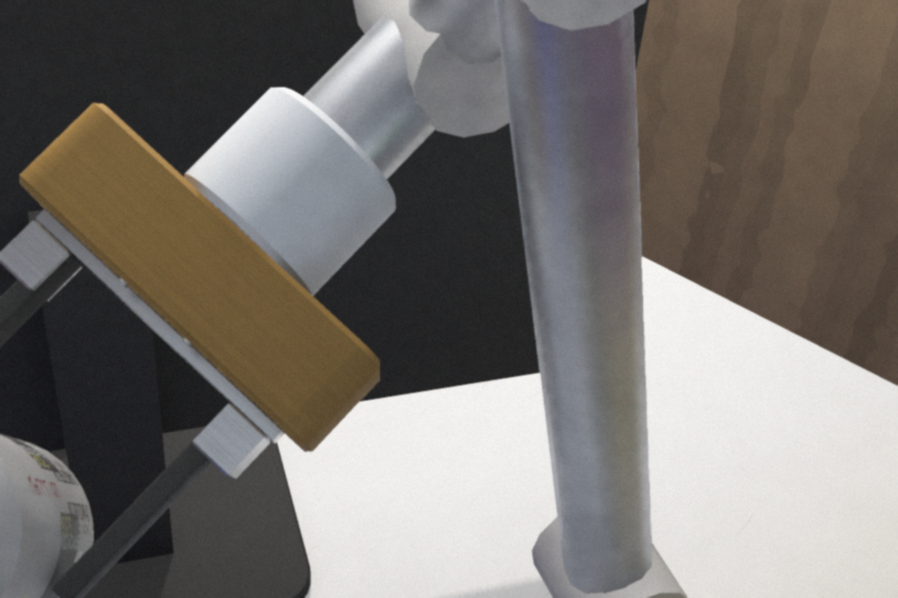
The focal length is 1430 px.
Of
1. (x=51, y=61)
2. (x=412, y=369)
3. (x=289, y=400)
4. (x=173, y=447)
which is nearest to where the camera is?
(x=289, y=400)

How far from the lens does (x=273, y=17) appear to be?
27.47 inches

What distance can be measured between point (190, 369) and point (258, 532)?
0.467ft

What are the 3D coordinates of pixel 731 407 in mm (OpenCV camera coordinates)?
(209, 80, 1056)

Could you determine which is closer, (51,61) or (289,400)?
(289,400)

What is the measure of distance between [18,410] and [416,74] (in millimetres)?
386

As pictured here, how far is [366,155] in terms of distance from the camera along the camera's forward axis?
55.7 cm

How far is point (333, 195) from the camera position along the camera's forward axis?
1.812 ft

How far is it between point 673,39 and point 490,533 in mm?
640

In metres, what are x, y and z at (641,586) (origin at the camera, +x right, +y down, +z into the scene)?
(0.101, 0.151, 0.753)

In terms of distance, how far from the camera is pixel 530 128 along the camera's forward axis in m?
0.525

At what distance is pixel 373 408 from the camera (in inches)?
40.55

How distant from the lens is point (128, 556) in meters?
0.901

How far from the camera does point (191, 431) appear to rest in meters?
0.989

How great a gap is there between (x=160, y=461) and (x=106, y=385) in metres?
0.075

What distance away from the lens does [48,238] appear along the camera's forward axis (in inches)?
22.03

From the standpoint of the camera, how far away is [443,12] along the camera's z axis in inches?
21.16

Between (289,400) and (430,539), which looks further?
(430,539)

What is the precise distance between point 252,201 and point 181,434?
0.473m

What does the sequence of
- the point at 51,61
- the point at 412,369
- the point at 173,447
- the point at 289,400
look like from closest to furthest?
the point at 289,400
the point at 51,61
the point at 412,369
the point at 173,447

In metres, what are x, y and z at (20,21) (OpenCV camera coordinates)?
(-0.198, -0.128, 0.662)

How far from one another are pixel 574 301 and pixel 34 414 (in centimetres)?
38.8
